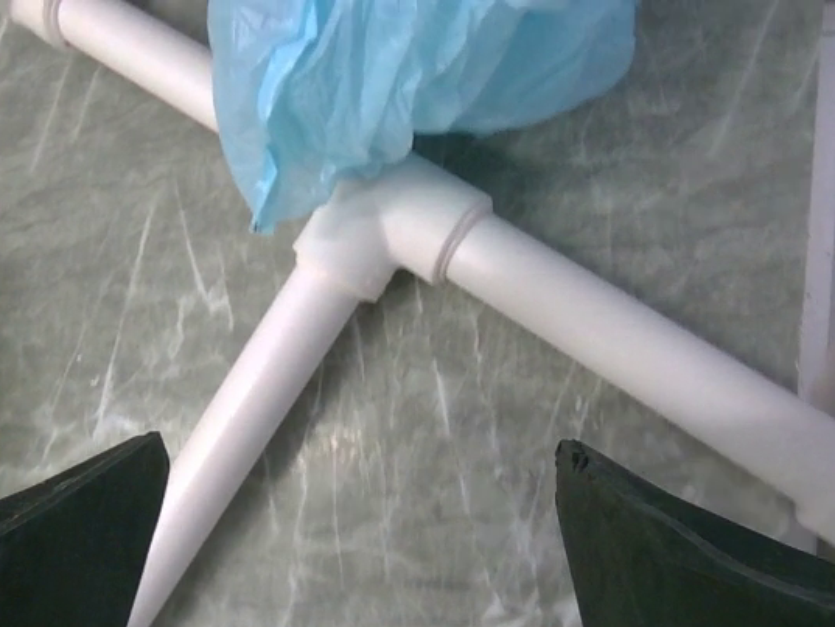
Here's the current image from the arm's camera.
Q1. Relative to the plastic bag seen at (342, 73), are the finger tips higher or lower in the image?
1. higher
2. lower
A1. 2. lower

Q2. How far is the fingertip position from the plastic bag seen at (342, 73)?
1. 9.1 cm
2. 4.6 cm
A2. 1. 9.1 cm

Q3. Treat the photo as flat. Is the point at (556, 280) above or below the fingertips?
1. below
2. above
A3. 2. above

